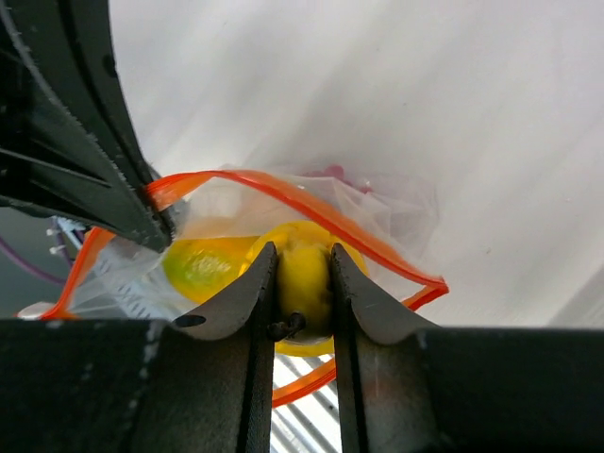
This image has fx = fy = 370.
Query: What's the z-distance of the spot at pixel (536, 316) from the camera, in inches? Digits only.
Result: 12.2
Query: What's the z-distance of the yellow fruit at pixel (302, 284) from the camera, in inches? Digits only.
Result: 4.9
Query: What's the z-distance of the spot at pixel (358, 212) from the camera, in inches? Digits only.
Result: 14.4
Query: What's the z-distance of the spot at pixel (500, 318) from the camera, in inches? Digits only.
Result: 12.5
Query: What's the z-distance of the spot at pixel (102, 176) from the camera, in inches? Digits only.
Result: 6.2
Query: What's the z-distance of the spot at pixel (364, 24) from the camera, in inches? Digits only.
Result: 15.7
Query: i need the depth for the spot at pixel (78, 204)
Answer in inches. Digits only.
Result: 6.6
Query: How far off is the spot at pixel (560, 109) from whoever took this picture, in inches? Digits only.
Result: 12.9
